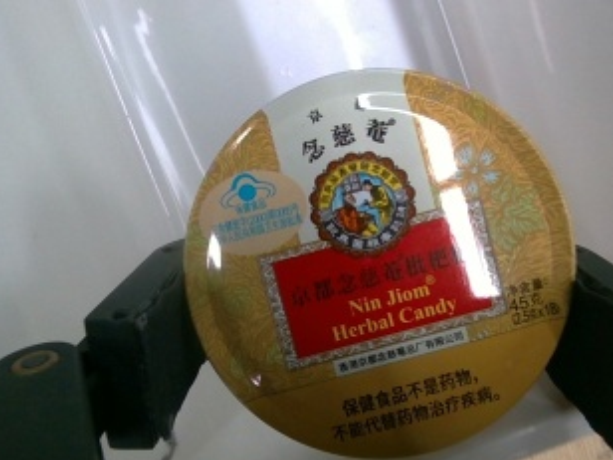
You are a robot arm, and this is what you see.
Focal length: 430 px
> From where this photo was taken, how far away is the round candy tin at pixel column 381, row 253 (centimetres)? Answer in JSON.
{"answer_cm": 7.1}
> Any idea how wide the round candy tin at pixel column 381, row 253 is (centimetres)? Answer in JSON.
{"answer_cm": 6.4}
